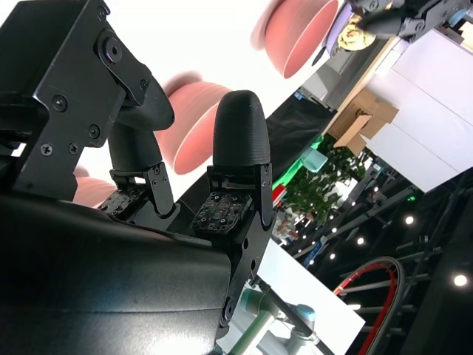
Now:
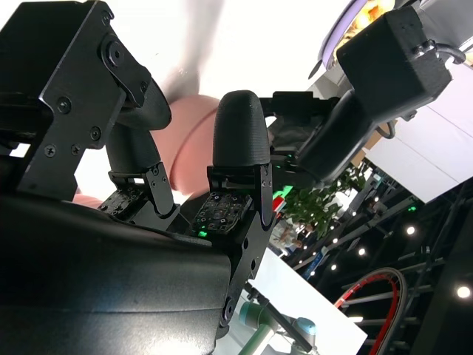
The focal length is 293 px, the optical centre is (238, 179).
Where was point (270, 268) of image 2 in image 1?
[270, 256]
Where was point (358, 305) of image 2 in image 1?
[356, 293]
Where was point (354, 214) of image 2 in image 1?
[353, 203]
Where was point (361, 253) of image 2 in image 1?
[359, 242]
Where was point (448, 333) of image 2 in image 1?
[443, 320]
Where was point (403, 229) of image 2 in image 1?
[402, 219]
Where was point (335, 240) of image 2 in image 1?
[334, 230]
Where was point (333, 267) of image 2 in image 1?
[332, 256]
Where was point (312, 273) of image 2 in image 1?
[311, 262]
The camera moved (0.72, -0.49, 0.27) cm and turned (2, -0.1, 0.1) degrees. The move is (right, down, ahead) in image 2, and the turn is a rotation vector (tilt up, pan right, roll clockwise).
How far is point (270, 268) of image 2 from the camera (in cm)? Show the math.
In image 1: (270, 256)
Lens distortion: small
Without the rotation = (270, 256) rotated by (-2, 0.1, -0.1) degrees = (271, 267)
Disparity in x = 271 - 270 = 1 px, too small to triangulate
Depth ≈ 207.2 cm
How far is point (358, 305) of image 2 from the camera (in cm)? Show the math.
In image 1: (356, 293)
Lens distortion: small
Without the rotation = (356, 293) rotated by (-2, 0.1, -0.1) degrees = (359, 305)
Disparity in x = 359 - 358 = 1 px, too small to triangulate
Depth ≈ 500.3 cm
